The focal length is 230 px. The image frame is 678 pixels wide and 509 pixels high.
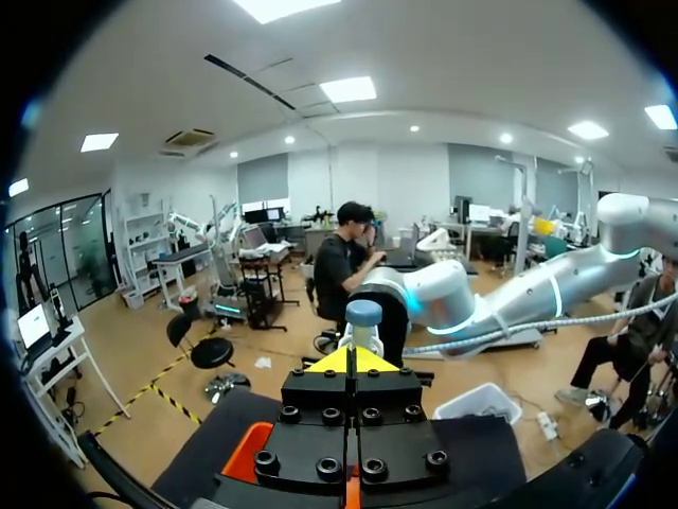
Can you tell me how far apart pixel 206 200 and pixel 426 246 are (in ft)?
16.330

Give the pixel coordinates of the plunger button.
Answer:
(362, 312)

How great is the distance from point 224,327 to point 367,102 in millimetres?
3386

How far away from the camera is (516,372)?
125.2cm

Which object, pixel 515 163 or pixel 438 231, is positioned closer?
pixel 515 163

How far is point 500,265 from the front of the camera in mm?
3705

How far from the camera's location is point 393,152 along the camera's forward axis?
14.495 ft

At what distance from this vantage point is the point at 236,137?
3.158m

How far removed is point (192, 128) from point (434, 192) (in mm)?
4787

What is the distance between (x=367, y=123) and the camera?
3221 millimetres

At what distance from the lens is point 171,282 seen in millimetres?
3463

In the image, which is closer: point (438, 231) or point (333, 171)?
point (438, 231)

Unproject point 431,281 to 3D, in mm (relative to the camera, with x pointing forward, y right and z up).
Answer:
(328, 125, -24)

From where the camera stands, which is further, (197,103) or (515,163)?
(197,103)

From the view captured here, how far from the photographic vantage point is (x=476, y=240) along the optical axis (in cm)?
443.1

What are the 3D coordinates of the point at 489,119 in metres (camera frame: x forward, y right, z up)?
(2.402, 2.143, 2.241)

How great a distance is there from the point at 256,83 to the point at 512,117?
353.9cm

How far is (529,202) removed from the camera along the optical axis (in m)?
1.318
